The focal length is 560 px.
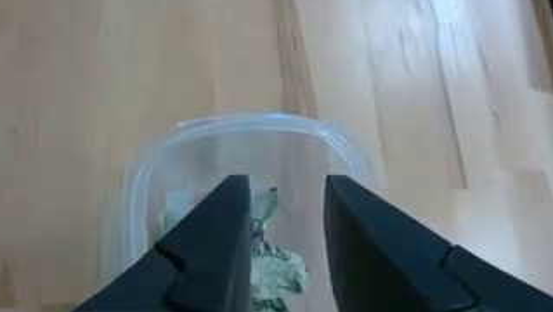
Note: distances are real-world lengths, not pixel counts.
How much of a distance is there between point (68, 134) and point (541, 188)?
0.263 meters

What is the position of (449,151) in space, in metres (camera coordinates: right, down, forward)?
(0.088, -0.003, 0.294)

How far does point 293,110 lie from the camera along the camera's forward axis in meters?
0.245

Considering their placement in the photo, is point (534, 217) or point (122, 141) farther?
point (534, 217)

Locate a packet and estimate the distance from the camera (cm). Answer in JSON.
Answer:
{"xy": [281, 273], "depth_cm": 19.1}

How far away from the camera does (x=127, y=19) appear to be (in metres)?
0.211

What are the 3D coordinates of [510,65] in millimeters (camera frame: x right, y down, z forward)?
(142, -56, 348)

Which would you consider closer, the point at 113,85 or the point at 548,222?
the point at 113,85

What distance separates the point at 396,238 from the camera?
0.081m

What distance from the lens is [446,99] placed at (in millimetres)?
305

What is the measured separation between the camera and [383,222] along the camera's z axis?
87 millimetres

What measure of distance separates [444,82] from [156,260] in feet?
0.867

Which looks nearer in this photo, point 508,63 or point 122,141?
point 122,141

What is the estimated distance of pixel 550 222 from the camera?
0.325 meters

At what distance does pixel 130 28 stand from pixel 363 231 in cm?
15.4

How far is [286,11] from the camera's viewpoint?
258mm

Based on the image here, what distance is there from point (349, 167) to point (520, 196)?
12.1 centimetres

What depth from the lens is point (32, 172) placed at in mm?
178

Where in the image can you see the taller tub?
(214,127)
